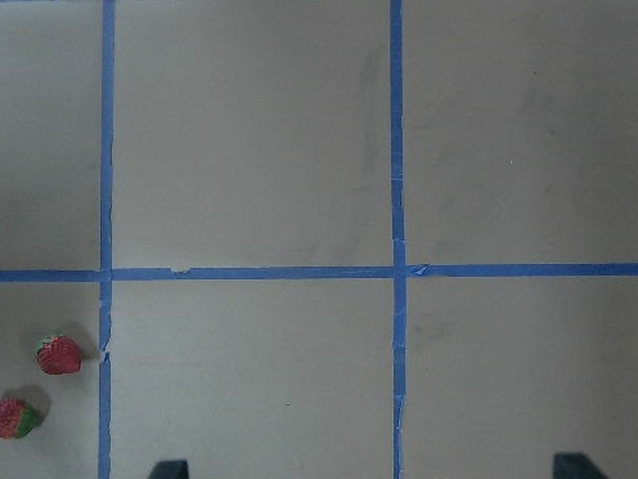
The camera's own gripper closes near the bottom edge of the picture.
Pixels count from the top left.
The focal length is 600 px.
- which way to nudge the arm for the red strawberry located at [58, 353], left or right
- Left.
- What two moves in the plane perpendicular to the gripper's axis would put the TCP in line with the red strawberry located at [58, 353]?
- Left 22.1 centimetres / down 5.1 centimetres.
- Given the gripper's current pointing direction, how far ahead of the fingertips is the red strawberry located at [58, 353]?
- 30.1 centimetres.
